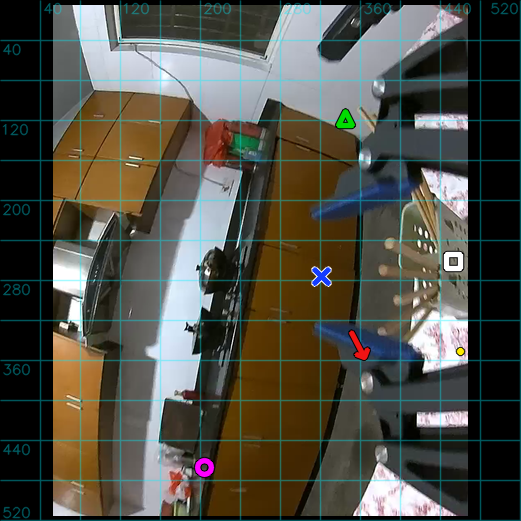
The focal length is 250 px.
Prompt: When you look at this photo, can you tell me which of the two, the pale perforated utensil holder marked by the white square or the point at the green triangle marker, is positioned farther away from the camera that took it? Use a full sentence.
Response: When the pale perforated utensil holder marked by the white square and the point at the green triangle marker are compared by camera distance, the farther is the point at the green triangle marker.

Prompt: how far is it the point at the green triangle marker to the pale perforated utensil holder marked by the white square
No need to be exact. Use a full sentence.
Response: The actual distance between the point at the green triangle marker and the pale perforated utensil holder marked by the white square is close to 1935 mm.

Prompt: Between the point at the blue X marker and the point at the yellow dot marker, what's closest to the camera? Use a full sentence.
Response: Looking at the point at the blue X marker and the point at the yellow dot marker, what sits nearer the lens is the point at the yellow dot marker.

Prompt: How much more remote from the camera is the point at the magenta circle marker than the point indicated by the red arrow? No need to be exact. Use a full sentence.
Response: From the camera, the point at the magenta circle marker is more distant than the point indicated by the red arrow by 1057 mm.

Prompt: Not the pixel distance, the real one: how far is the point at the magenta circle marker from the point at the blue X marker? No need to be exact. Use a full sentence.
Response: The 3D distance between the point at the magenta circle marker and the point at the blue X marker comes to 1409 mm.

